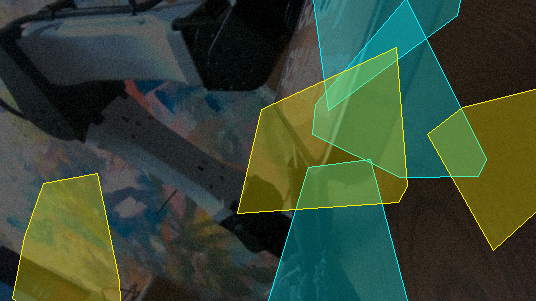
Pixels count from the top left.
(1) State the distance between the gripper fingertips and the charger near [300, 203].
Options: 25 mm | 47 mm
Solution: 25 mm
